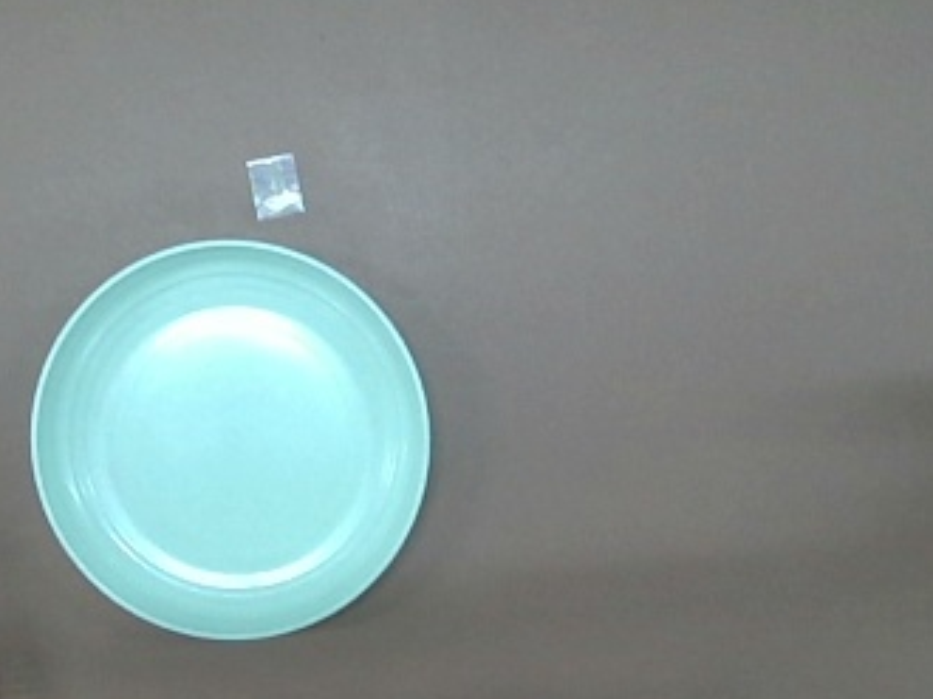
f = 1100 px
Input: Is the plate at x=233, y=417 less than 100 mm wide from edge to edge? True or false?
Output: false
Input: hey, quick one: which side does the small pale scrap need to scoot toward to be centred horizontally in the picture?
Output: right
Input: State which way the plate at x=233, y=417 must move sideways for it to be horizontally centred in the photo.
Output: right
